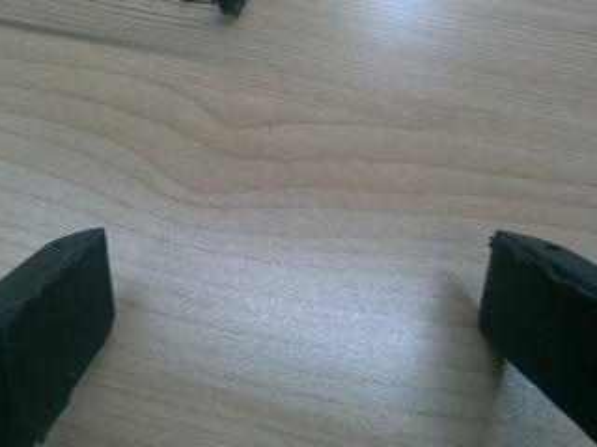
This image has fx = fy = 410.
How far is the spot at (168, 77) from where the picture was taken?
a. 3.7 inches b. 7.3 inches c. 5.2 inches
c
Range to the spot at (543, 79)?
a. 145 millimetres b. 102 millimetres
a
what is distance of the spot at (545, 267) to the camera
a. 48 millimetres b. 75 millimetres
b
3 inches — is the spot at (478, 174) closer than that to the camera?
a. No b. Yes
a
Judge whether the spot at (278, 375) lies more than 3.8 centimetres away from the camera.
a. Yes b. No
a
